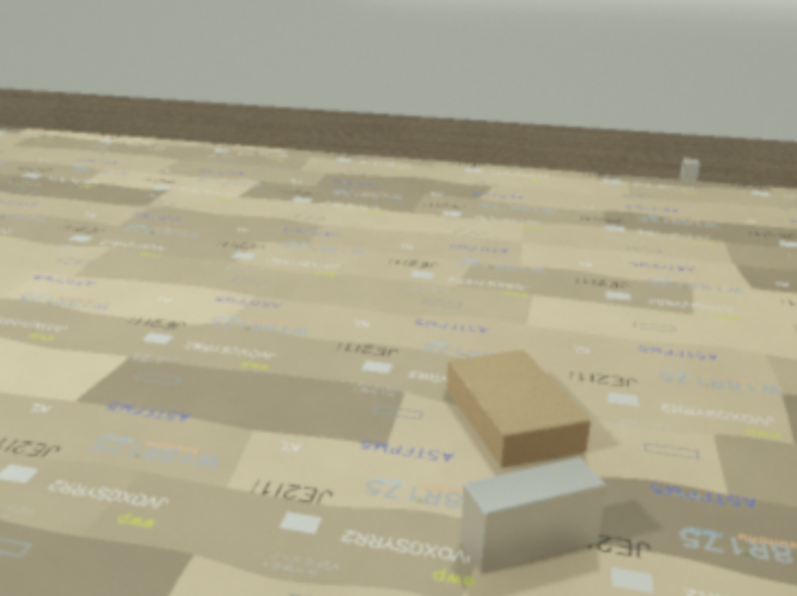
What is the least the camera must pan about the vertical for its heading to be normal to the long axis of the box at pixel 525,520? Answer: approx. 21°
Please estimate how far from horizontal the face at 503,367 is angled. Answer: approx. 0°
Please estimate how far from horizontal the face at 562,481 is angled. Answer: approx. 1°
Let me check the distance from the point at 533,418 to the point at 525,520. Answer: approx. 87 millimetres
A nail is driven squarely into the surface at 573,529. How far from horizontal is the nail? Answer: approx. 0°
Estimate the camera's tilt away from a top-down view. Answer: approx. 65°
